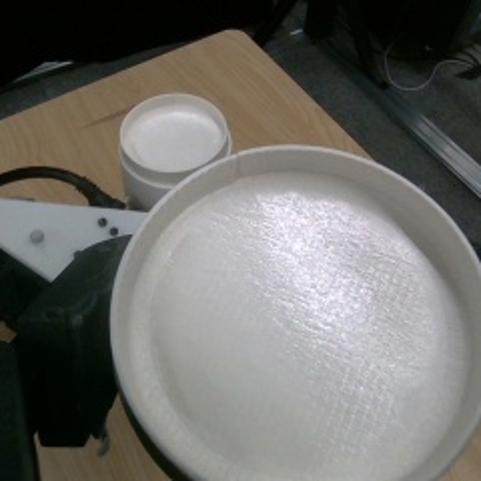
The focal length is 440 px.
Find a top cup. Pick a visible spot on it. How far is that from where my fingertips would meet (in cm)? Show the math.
Where the fingertips would meet: pixel (281, 273), depth: about 11.2 cm
Top cup: pixel (173, 135), depth: about 24.0 cm
Forward = object depth - fingertip depth = 24.0 - 11.2 = 12.8 cm
Right of the fingertips: about -4.9 cm
Down from the fingertips: about -6.7 cm
Straight-line distance = sqrt(forward^2 + right^2 + down^2) = sqrt(12.8^2 + (-4.9)^2 + (-6.7)^2) = 15.3 cm
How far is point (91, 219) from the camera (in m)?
0.216
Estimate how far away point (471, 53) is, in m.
1.709
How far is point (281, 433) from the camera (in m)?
0.071
